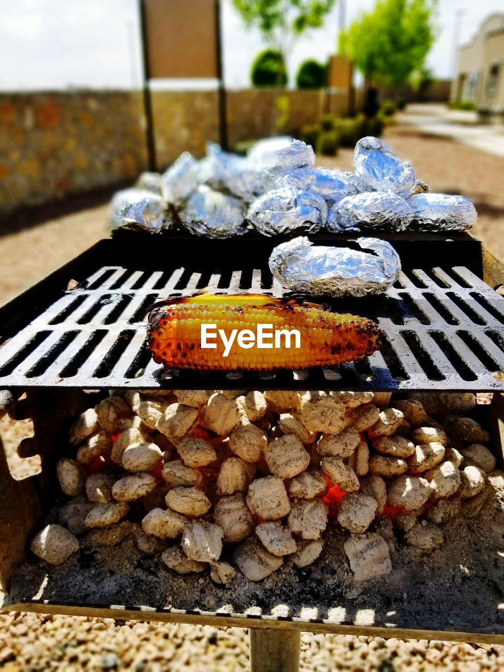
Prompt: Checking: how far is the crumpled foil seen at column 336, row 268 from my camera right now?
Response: 64 centimetres

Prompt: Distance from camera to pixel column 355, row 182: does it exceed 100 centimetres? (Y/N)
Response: N

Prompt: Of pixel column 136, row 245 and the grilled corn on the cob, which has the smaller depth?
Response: the grilled corn on the cob

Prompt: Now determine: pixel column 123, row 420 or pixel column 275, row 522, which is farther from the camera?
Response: pixel column 123, row 420

